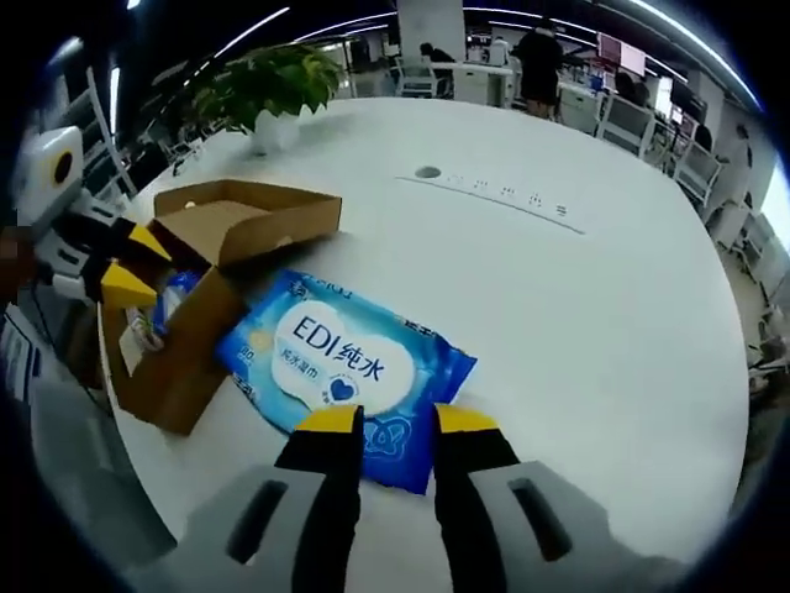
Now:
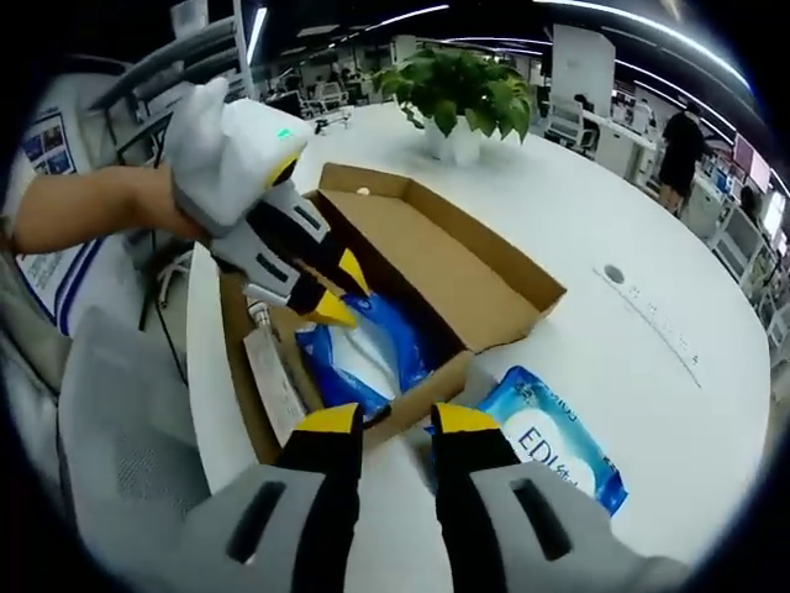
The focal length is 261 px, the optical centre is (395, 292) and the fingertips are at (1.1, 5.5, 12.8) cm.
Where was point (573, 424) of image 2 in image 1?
[351, 301]
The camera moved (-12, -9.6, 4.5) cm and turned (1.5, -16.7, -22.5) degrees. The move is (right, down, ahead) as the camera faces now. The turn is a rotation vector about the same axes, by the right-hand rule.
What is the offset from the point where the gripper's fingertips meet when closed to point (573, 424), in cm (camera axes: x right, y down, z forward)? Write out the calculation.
In image 1: (351, 301)
Lens distortion: too large to triangulate
Estimated depth: about 15.2 cm
Right of the camera: about 14.2 cm
Down from the camera: about 10.6 cm
Offset = (right, down, depth) - fingertips = (14.2, 10.6, 15.2) - (1.1, 5.5, 12.8) = (13.1, 5.1, 2.4) cm
Between the fingers? no
